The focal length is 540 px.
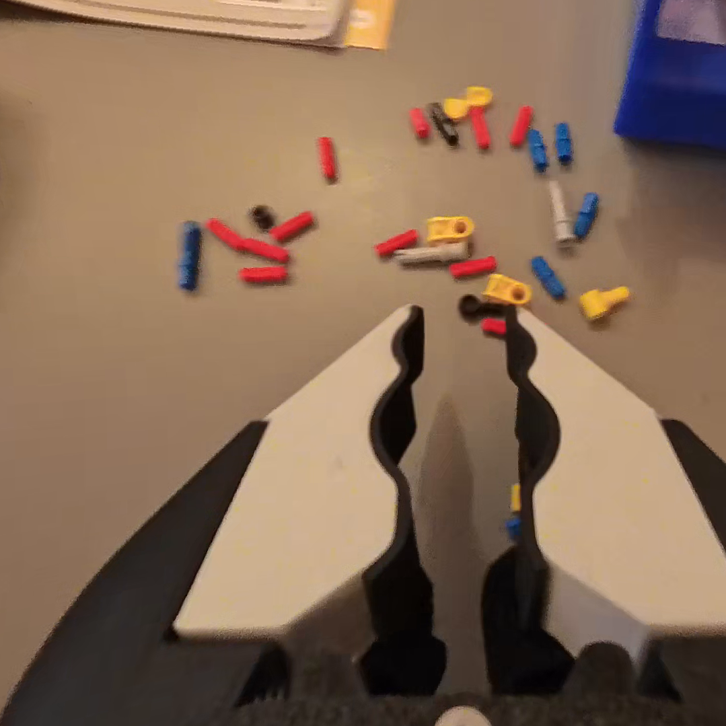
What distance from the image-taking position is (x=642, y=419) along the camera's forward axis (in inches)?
3.38

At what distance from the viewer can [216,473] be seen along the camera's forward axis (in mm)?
90

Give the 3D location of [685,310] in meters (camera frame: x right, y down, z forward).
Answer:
(0.112, -0.018, 0.167)

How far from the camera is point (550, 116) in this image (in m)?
0.192

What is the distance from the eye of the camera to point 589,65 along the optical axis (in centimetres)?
19.3

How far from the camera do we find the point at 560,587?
6.4 cm

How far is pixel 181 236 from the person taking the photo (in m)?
0.210

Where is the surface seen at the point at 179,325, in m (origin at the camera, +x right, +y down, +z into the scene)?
(-0.058, -0.013, 0.202)

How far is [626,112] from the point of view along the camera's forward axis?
148mm

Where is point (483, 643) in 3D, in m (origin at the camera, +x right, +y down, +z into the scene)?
(0.038, 0.085, 0.159)

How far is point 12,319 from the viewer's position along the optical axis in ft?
0.703

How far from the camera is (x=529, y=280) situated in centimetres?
18.0
